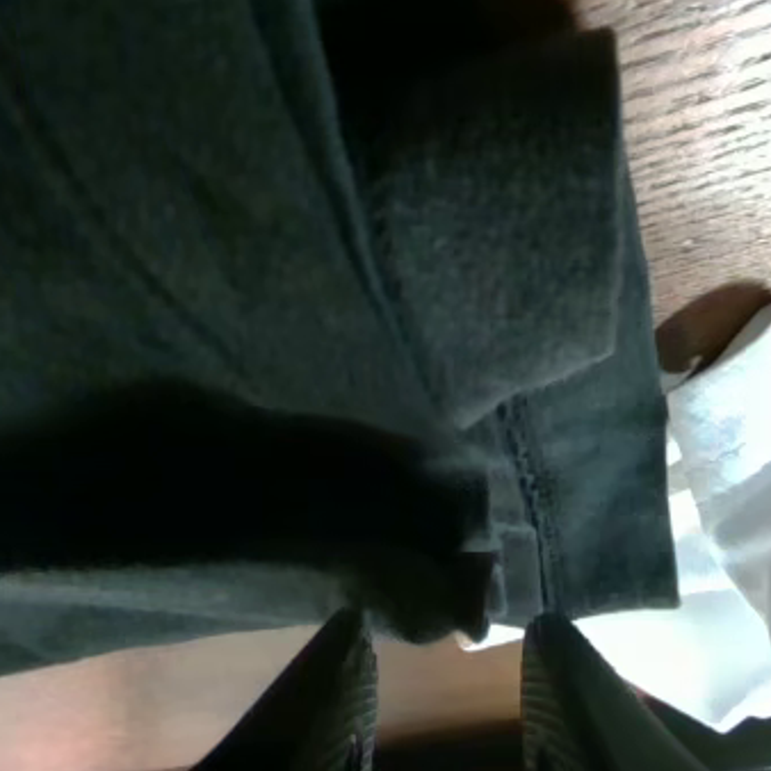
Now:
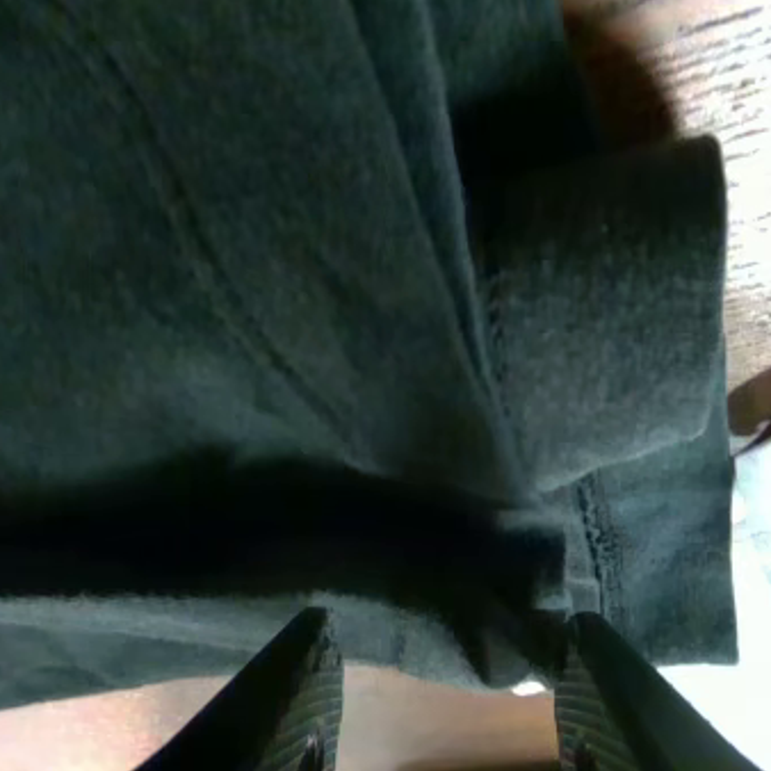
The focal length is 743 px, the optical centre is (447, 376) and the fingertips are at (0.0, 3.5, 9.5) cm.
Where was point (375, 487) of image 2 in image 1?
[284, 427]
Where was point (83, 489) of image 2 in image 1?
out of view
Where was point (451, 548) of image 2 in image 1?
[373, 495]
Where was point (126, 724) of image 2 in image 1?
[76, 702]
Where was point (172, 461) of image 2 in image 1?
[63, 407]
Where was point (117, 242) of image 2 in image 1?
out of view
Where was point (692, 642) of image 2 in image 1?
[632, 587]
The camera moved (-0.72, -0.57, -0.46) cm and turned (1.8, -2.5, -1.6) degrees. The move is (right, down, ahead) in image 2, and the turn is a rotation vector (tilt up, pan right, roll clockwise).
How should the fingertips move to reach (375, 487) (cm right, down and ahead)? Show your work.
Same point in image 1: (284, 427)
Lens distortion: small
With the camera's turn undone = (284, 427) rotated by (-1.8, 2.5, 1.6) degrees = (316, 446)
Disparity in x = 316 - 375 = -59 px
Pixels from centre = 316 - 447 = -131 px
Depth = (focal length * move right - pixels from centre * move ahead) / disparity = (743 * (-0.72) - (-131) * (-0.46)) / (-59) = (-534.96 - 60.26) / (-59) = -595.22 / (-59) = 10.1 cm
Right of the camera = (x - centre x) * depth / focal length = (375 - 447) * 10.1 / 743 = -1.0 cm
Down from the camera = (y - centre y) * depth / focal length = (487 - 376) * 10.1 / 743 = 1.5 cm
Offset = (right, down, depth) - fingertips = (-1.0, 1.5, 10.1) - (0.0, 3.5, 9.5) = (-1.0, -2.0, 0.6) cm
If I closed now, would that point be between the fingertips? maybe
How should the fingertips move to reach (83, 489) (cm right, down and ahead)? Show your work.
Same point in image 1: out of view, so can't triangulate
Depth by eye ~ 11.0 cm
Right of the camera = (x - centre x) * depth / focal length = (83 - 447) * 11.0 / 743 = -5.4 cm
Down from the camera = (y - centre y) * depth / focal length = (489 - 376) * 11.0 / 743 = 1.7 cm
Offset = (right, down, depth) - fingertips = (-5.4, 1.7, 11.0) - (0.0, 3.5, 9.5) = (-5.4, -1.8, 1.5) cm
If I closed now, would that point be between the fingertips? no
